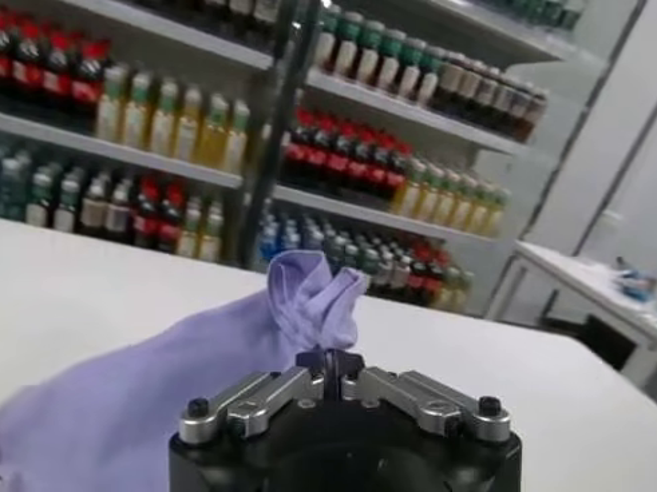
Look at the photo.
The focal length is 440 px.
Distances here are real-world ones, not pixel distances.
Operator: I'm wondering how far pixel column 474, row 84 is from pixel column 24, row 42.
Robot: about 1320 mm
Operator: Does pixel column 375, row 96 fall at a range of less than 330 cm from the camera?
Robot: yes
